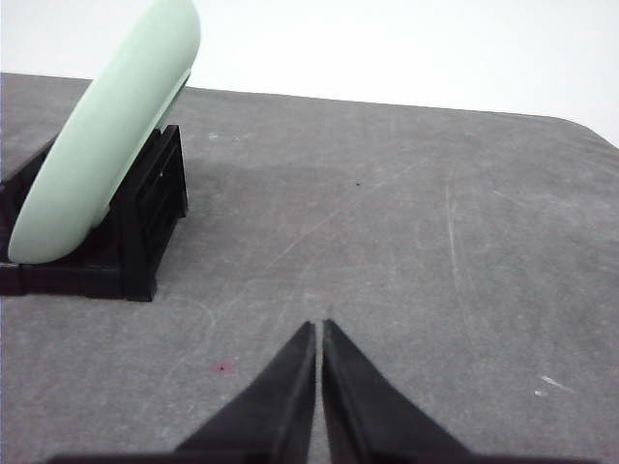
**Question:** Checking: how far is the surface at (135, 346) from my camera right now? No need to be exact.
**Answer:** 26 cm

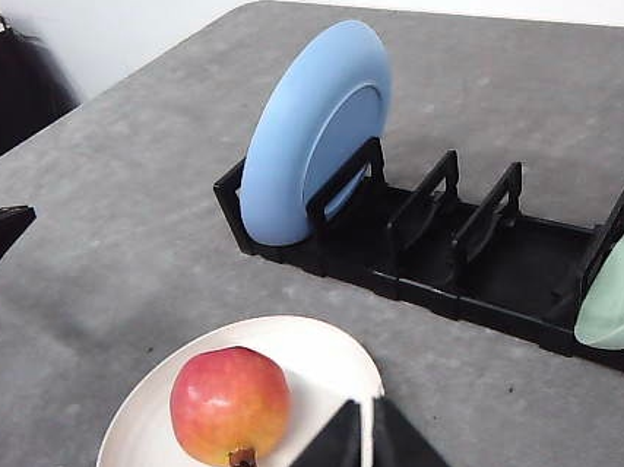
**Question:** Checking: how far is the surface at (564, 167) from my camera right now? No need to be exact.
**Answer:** 60 cm

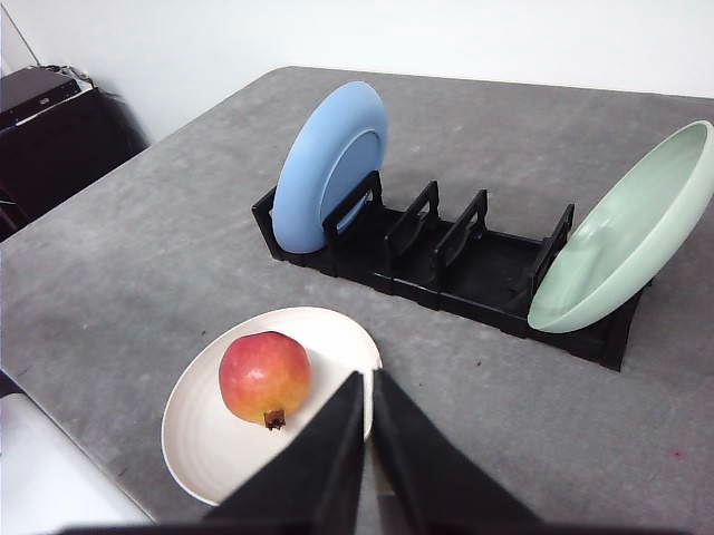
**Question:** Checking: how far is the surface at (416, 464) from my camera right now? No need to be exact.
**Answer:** 7 cm

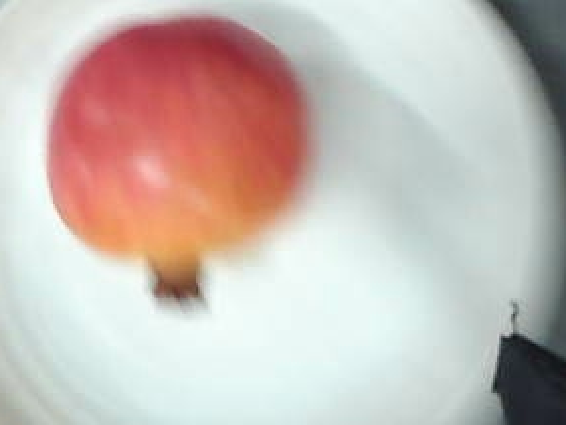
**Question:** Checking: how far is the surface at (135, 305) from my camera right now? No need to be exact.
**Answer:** 30 cm

